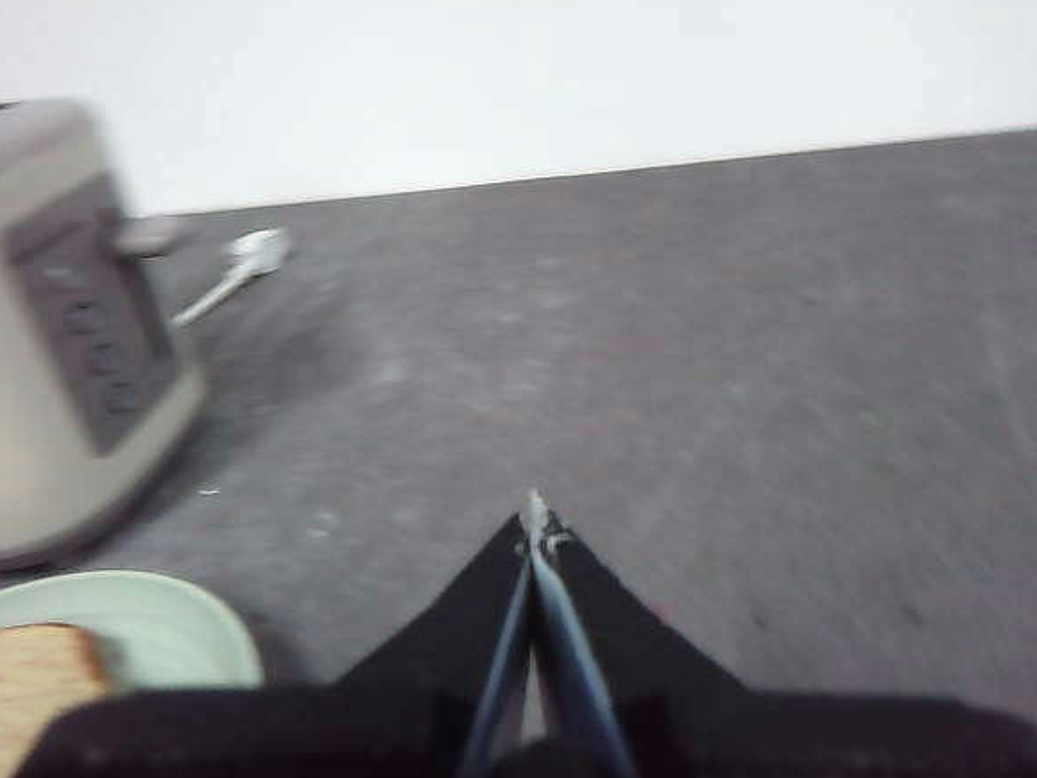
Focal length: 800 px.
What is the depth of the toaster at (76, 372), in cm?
36.0
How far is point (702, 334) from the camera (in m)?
0.471
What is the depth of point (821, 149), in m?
0.716
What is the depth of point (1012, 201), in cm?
55.9
